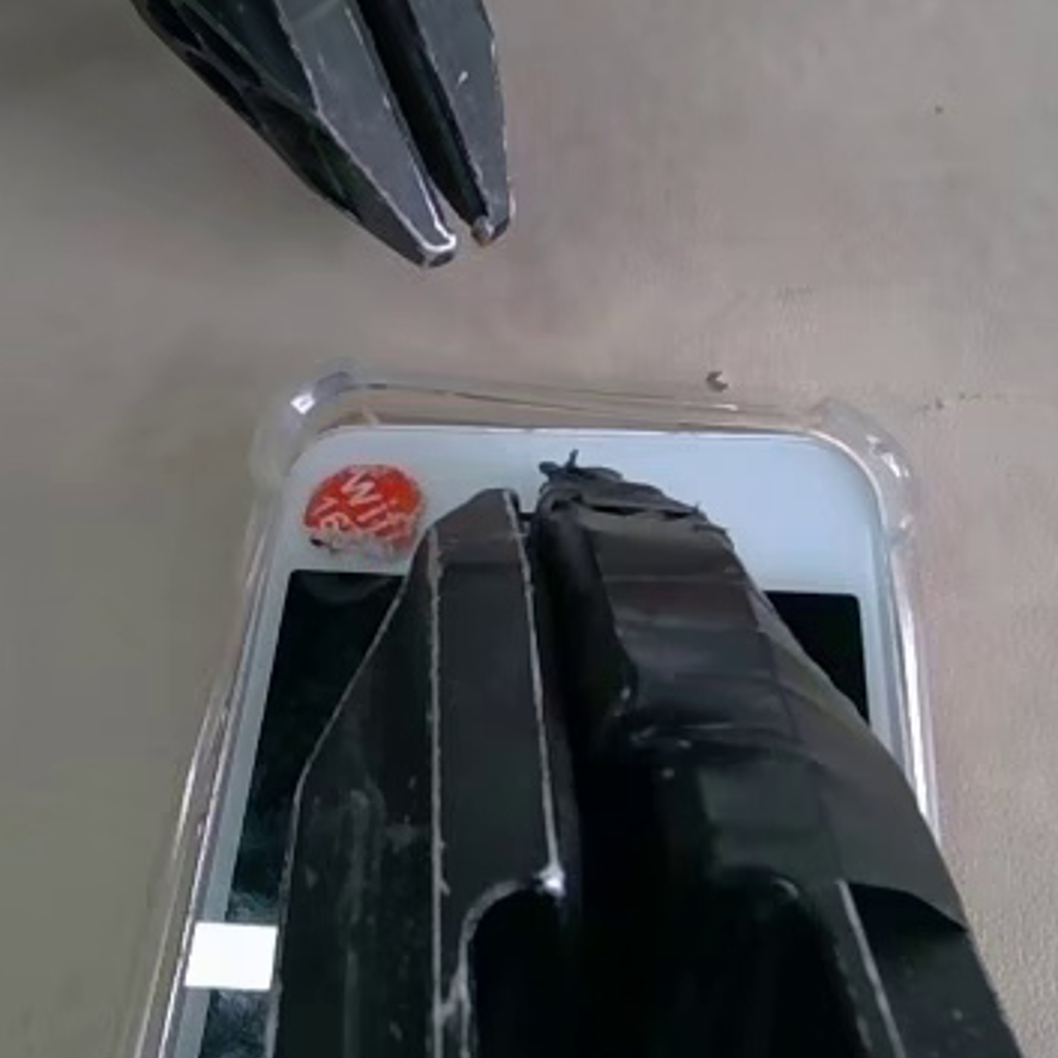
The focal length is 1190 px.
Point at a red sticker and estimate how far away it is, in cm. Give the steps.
Location: (364, 511)
Endpoints: (308, 501), (421, 516)
Apparent size = √((421 − 308)² + (516 − 501)²) = 114 px
Real size ≈ 1.1 cm
Depth = focal length × real size ÷ apparent size = 1190 × 1.1 ÷ 114 = 11.5 cm
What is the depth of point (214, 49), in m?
0.108
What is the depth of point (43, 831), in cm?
9.8
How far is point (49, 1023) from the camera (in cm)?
9.1
